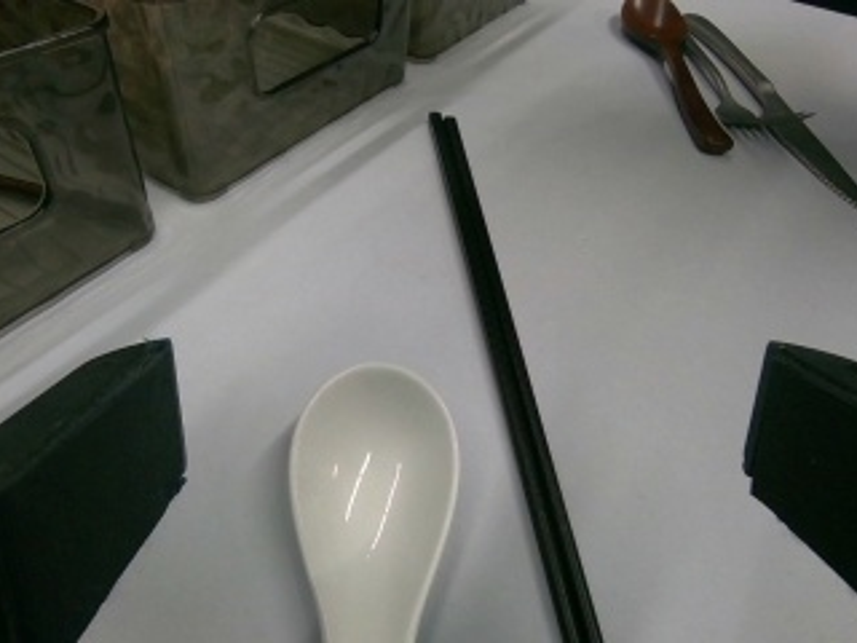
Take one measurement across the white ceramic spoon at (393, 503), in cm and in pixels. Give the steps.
Actual span ~ 3.9 cm
Opposite edges: (290, 503), (453, 503)
Apparent span = 453 - 290 = 163 px
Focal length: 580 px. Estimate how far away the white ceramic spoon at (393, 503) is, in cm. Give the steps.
Distance from the camera = focal length * actual span / apparent span = 580 * 3.9 / 163 = 13.9 cm
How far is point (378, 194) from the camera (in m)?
0.245
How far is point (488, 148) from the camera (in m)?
0.278
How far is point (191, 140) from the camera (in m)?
0.210
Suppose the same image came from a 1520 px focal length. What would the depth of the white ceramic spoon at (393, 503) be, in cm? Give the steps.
Distance from the camera = focal length * actual span / apparent span = 1520 * 3.9 / 163 = 36.4 cm
